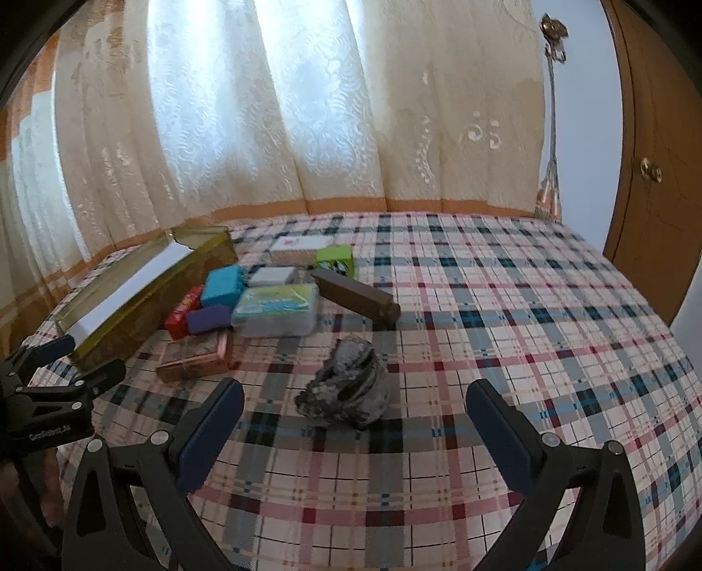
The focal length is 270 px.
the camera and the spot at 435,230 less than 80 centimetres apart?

yes

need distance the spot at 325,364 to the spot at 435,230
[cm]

31.0

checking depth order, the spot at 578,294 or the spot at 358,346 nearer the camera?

spot at 358,346

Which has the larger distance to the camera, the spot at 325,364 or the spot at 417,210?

spot at 417,210

